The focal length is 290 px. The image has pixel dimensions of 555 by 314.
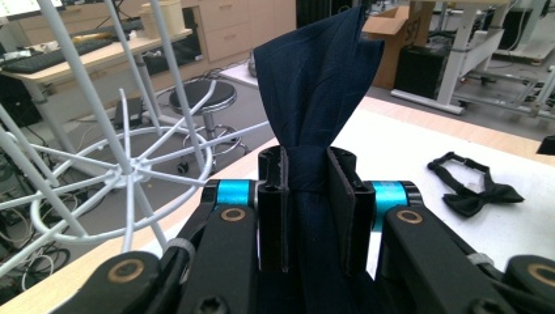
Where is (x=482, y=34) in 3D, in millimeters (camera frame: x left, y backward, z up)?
(-1459, -2009, 871)

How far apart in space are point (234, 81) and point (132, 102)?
2.876 ft

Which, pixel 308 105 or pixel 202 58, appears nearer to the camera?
pixel 308 105

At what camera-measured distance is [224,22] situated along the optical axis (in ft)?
9.024

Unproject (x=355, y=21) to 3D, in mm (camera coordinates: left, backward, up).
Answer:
(-24, -87, 42)

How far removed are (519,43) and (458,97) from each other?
55.21 inches

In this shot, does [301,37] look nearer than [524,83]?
Yes

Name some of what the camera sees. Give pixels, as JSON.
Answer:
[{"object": "dark blue bow tie", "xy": [314, 85]}]

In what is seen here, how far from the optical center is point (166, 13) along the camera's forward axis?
1373 millimetres

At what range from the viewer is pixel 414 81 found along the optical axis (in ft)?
6.678

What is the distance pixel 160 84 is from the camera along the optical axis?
2.509 m

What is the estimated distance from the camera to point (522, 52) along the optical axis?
2.556 meters

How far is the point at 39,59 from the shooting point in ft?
3.725

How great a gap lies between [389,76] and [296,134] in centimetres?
233.7

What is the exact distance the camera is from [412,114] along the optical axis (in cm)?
64.7

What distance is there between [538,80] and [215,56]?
264.5 cm

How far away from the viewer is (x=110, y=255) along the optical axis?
0.379 metres

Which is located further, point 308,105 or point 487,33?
point 487,33
